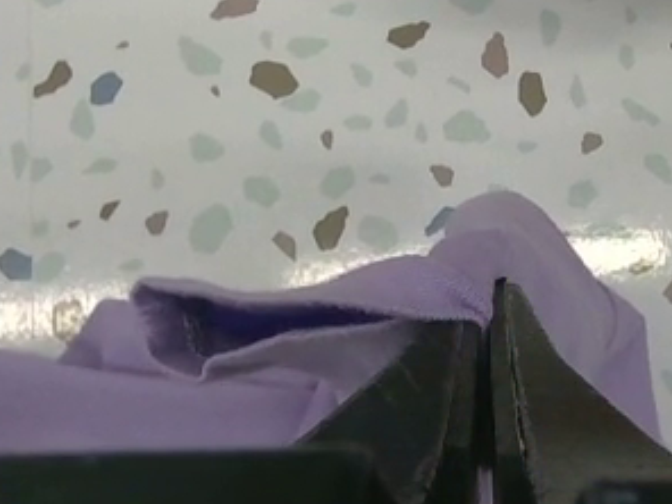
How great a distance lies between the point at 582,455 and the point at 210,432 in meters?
0.270

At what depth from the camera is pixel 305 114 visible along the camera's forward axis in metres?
0.390

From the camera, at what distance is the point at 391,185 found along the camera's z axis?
0.382 meters

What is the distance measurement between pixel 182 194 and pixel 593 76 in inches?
7.27

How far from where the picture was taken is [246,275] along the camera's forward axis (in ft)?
1.254

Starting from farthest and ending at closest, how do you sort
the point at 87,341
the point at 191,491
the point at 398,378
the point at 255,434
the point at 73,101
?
the point at 73,101, the point at 87,341, the point at 255,434, the point at 398,378, the point at 191,491

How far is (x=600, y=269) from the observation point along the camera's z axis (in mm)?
370

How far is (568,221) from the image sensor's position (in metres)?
0.374

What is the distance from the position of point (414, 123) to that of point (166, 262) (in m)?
0.118

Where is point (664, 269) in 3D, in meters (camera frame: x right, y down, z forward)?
(0.140, 0.008, 0.367)

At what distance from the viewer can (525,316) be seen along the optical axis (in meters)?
0.122

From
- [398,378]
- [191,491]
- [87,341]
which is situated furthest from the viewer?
[87,341]

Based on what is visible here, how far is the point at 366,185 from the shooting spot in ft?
1.258

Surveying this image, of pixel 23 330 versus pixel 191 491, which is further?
pixel 23 330

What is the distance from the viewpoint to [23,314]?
387 millimetres

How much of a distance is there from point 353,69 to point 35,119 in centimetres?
13.5

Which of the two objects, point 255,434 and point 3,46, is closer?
point 255,434

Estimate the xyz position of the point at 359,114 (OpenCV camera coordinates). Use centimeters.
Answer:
(1.1, -5.9, 38.8)

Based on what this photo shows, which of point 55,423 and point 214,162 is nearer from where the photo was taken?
point 55,423

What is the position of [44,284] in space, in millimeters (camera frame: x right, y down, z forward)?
(-116, 13, 389)

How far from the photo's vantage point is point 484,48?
1.273ft

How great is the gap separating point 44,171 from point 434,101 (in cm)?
16.6

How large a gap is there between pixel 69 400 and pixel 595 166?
0.228 meters
